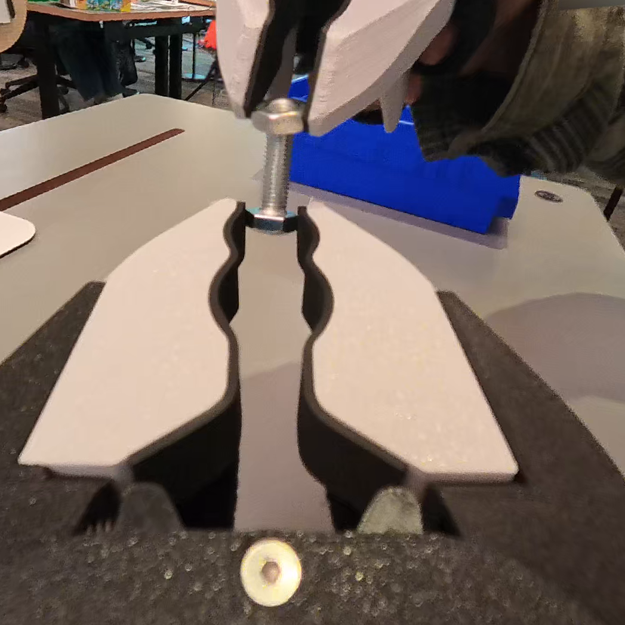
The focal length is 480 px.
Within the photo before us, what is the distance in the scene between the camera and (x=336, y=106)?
0.113 meters

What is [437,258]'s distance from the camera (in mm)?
472

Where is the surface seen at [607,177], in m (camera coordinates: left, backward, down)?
(-0.188, -0.312, -0.091)

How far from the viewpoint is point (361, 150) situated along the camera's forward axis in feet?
1.680

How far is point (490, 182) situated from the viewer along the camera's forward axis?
19.16 inches

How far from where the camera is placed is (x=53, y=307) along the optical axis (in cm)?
32.5

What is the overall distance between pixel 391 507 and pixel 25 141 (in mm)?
661

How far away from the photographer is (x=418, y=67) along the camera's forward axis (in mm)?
174

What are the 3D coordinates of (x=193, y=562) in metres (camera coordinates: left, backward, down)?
(0.013, -0.054, 0.025)

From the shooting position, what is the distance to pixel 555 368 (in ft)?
1.197

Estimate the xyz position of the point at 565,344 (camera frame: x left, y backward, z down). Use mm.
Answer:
(-191, -391, 18)

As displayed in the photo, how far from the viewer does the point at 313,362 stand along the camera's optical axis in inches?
3.18

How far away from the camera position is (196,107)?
2.604ft
